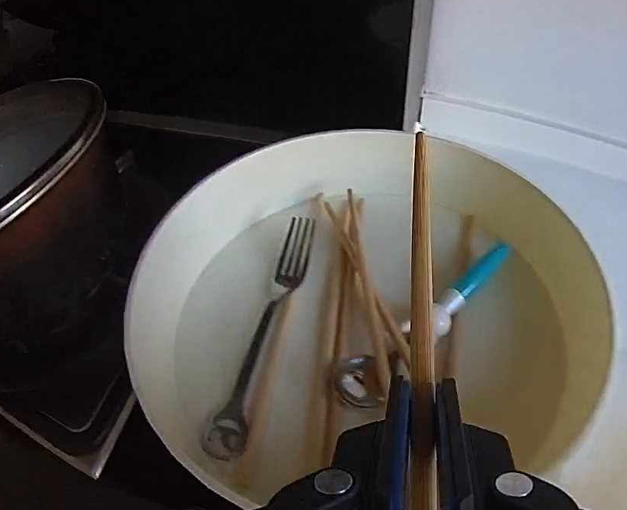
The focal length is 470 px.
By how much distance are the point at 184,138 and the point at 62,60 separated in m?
0.25

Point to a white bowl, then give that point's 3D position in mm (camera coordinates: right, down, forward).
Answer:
[190, 236], at (-88, -13, 329)

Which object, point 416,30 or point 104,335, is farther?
point 416,30

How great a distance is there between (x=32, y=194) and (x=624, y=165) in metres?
0.53

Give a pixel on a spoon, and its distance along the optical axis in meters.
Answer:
(353, 382), 0.267 meters

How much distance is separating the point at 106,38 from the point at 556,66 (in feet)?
1.69

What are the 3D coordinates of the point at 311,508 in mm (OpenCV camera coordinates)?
(-2, 41, 70)

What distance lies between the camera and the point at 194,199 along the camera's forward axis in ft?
1.06

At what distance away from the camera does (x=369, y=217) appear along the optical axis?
37.2 cm

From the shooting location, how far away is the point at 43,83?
0.32 metres

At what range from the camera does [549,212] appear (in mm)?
296

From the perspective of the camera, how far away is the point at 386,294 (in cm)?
31.9

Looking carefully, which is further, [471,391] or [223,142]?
[223,142]

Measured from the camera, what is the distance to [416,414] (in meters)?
0.11

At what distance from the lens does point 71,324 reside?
281mm

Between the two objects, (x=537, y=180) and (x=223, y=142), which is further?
(x=223, y=142)

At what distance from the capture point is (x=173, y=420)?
24.9 centimetres

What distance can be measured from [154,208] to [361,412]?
0.763 ft

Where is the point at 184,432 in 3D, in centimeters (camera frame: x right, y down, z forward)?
(-7.8, 9.9, 25.3)

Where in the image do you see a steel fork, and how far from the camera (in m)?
(276,297), 0.324 m
